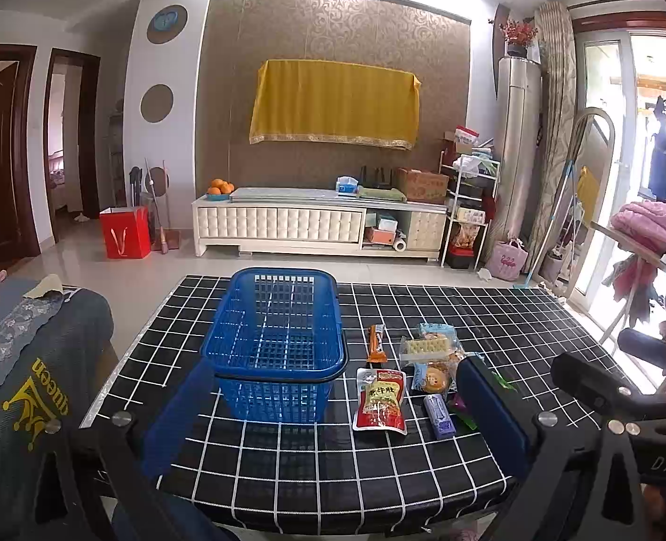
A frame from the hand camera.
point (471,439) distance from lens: 0.34 meters
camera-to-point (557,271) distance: 1.93 meters
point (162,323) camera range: 0.53 meters
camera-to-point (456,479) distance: 0.28 meters
